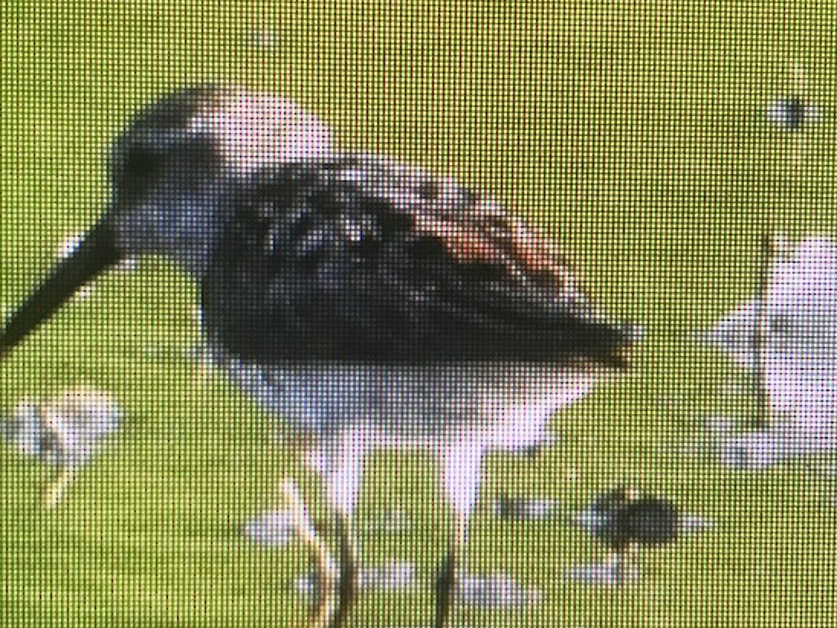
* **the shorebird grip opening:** 2.3 inches.
